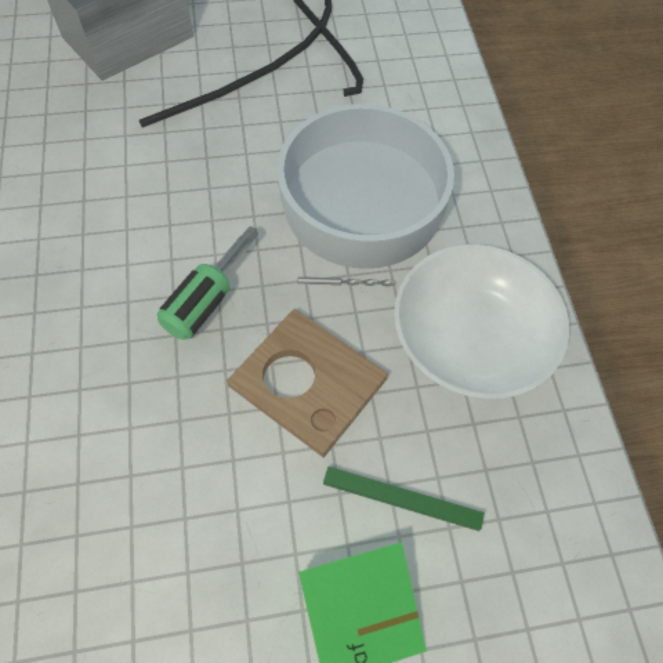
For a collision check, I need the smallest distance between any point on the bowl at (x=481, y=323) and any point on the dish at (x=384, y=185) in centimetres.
1.5
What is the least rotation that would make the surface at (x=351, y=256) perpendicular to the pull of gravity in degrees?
85
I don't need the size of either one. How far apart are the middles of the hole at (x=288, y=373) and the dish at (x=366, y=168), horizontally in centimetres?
15.3
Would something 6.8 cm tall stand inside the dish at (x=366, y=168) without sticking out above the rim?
no
